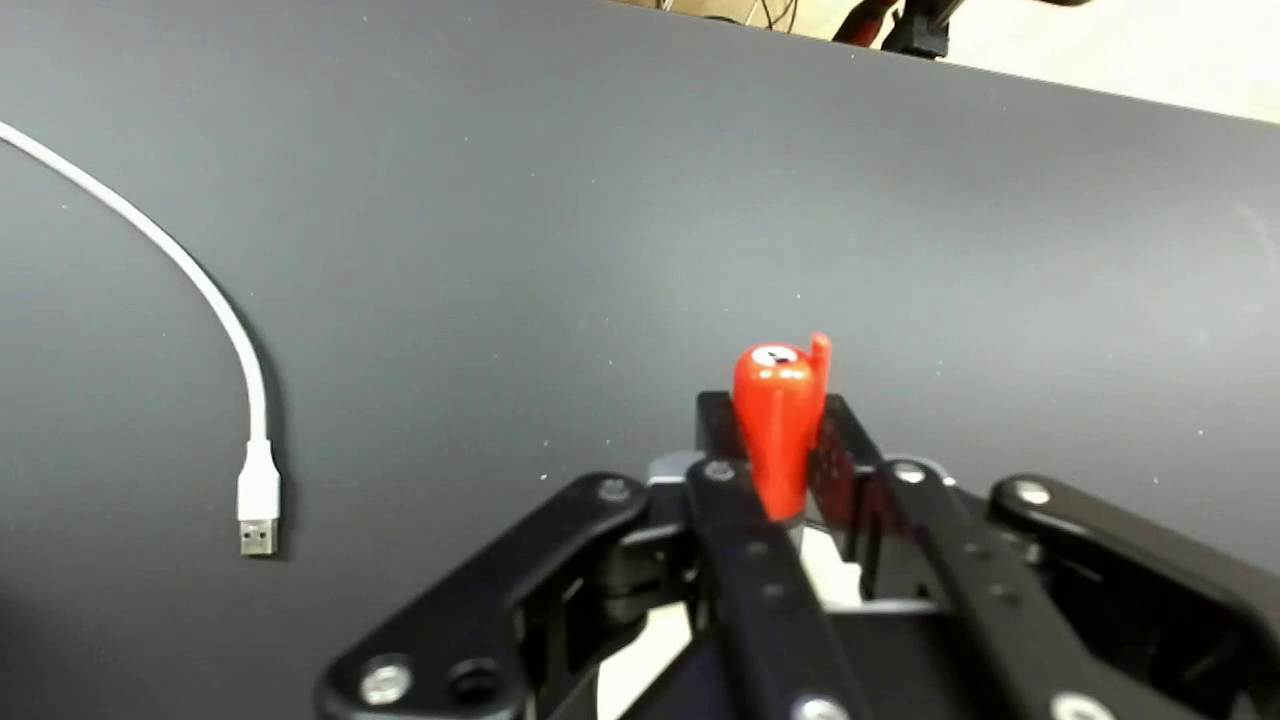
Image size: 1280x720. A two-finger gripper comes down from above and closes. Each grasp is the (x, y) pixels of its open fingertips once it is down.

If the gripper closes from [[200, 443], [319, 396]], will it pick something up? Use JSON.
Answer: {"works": true}

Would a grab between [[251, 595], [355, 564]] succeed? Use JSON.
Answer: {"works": false, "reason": "misses"}

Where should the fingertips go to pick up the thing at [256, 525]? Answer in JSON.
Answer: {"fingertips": [[220, 406], [300, 385]]}

